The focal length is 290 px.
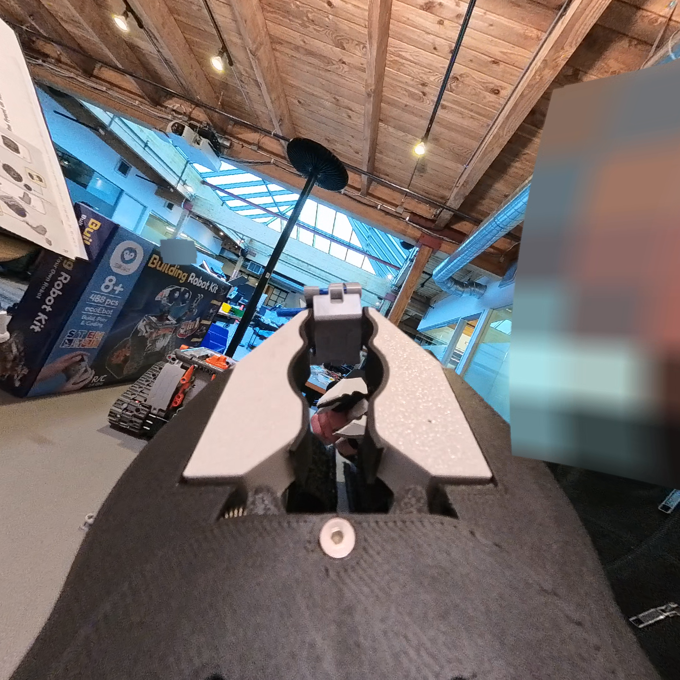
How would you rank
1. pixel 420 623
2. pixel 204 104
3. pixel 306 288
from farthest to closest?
1. pixel 204 104
2. pixel 306 288
3. pixel 420 623

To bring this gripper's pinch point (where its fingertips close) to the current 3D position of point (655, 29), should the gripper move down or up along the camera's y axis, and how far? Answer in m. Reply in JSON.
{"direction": "up", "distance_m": 1.852}

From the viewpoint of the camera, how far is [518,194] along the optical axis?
96.34 inches

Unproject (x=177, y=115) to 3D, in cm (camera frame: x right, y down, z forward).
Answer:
(-253.1, -349.6, 444.6)

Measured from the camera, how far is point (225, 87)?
3787 millimetres

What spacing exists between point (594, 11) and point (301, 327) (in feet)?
8.768

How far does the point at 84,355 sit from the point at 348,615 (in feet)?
1.508

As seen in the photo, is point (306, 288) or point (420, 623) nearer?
point (420, 623)

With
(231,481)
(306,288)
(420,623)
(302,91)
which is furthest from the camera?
(302,91)

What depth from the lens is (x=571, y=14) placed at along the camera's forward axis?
1599mm

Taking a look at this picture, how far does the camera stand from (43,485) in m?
0.231

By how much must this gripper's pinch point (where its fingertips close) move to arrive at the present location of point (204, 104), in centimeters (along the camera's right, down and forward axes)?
(-173.9, -299.8, 350.2)

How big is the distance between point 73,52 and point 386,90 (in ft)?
16.575

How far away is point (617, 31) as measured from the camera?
1.793 meters

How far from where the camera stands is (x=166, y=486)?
0.199ft

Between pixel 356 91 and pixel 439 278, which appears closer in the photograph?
pixel 356 91

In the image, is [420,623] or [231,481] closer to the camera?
[420,623]

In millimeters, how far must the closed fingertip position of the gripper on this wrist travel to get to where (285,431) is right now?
89

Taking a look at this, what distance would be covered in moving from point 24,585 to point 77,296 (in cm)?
26.9

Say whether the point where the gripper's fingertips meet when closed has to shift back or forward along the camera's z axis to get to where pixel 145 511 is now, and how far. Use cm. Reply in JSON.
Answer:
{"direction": "back", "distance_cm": 9.5}

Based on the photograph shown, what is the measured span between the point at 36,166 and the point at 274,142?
503.3cm

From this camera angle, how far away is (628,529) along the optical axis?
0.231 m

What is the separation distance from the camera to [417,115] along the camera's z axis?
293.2cm

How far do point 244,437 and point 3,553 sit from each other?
9.38 inches

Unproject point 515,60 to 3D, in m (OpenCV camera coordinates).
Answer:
(1.312, -2.094, 2.137)

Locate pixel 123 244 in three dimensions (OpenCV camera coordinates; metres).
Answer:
(-0.257, -0.114, 0.339)

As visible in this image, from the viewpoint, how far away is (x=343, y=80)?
2.924m
